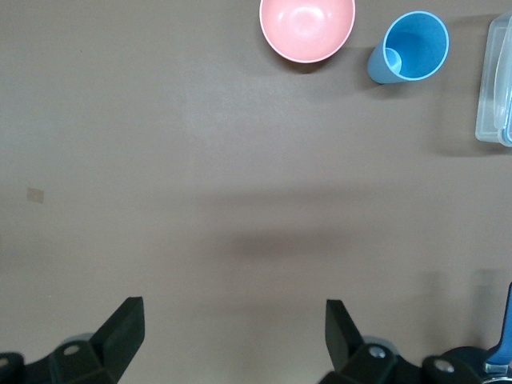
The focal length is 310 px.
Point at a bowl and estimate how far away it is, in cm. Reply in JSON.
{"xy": [306, 31], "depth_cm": 47.8}
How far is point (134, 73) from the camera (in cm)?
50.5
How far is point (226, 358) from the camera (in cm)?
59.2
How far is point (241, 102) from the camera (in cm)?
50.9
